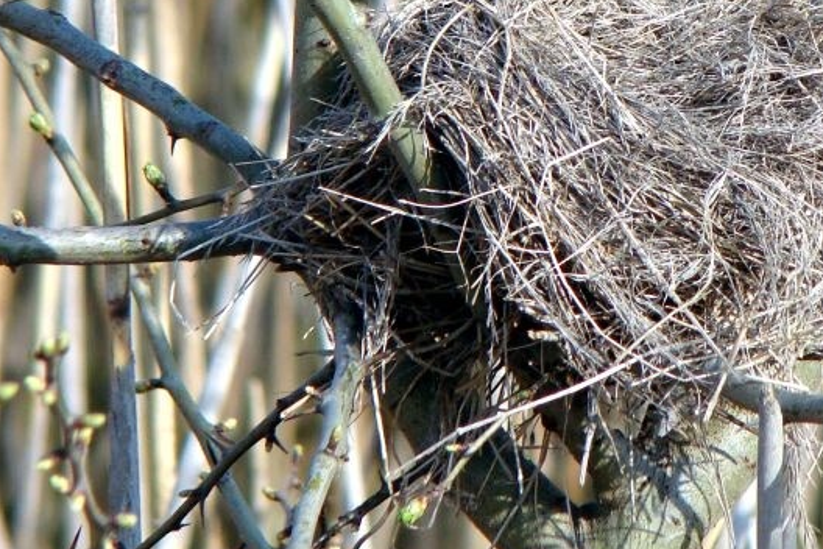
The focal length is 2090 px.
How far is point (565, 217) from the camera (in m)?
0.496
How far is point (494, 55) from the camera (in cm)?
51.8
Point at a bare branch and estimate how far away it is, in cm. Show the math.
Location: (137, 86)
Endpoints: (3, 5), (268, 170)
Size in the image = √((268 − 3)² + (170 − 5)²) = 312 px
Physical size ≈ 8.0 cm
Depth = focal length × physical size / size in the image = 2090 × 8.0 / 312 = 53.6 cm
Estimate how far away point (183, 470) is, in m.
0.725
